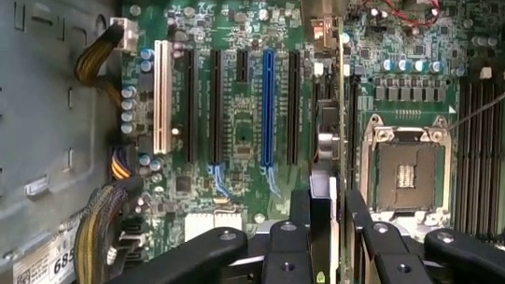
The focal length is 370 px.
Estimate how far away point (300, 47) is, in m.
0.297
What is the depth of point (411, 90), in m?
0.300
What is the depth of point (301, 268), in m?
0.087
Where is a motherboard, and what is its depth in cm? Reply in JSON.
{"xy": [229, 83], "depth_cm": 29.4}
